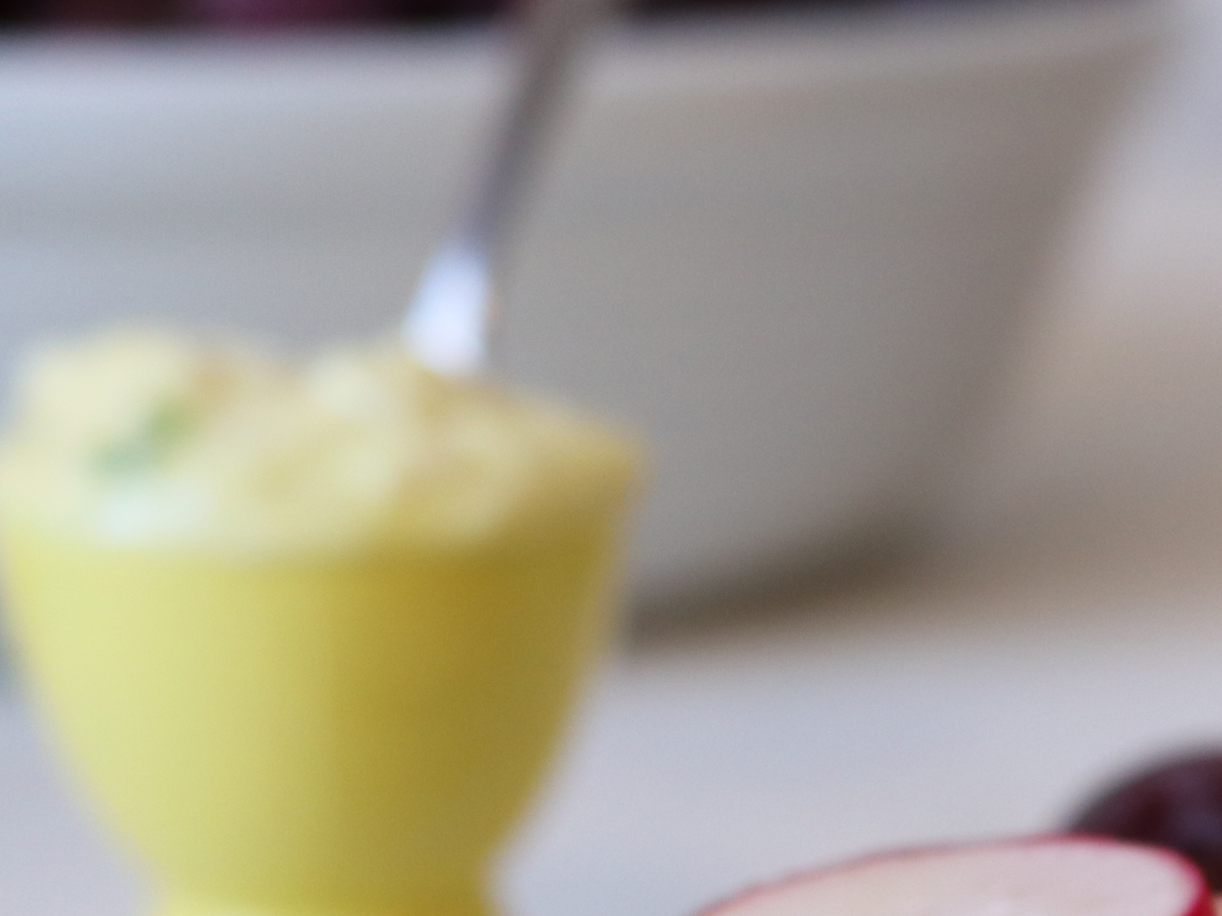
Along the viewing direction, how far away is the yellow egg cup? Roughly is fine.
=> Seen from the camera, the yellow egg cup lies at a depth of 354 millimeters.
